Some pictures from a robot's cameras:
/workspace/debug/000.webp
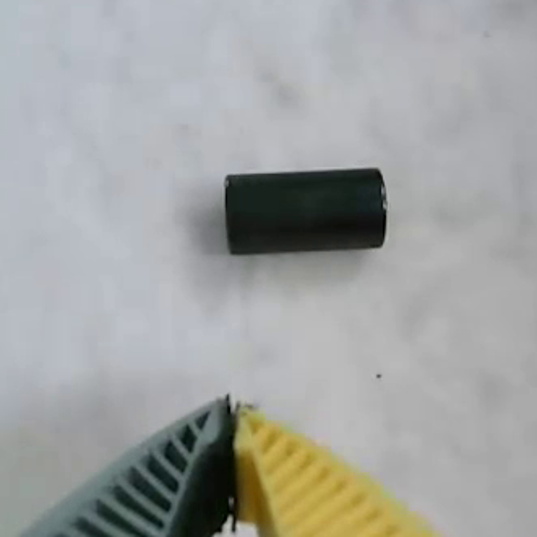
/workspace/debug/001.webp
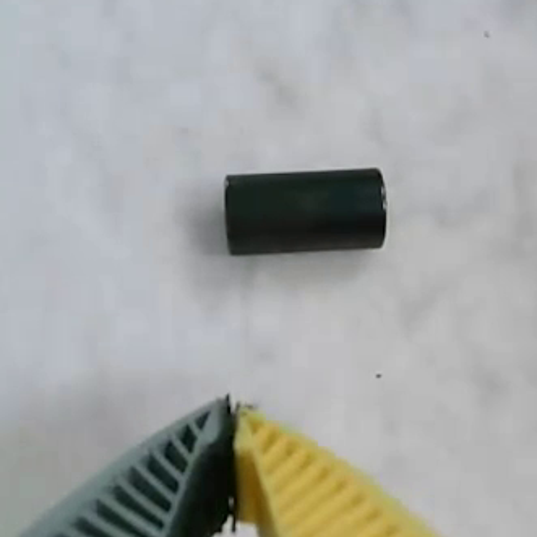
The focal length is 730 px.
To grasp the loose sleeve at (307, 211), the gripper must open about 1.7 centimeters.
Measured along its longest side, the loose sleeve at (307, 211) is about 3.4 centimeters.
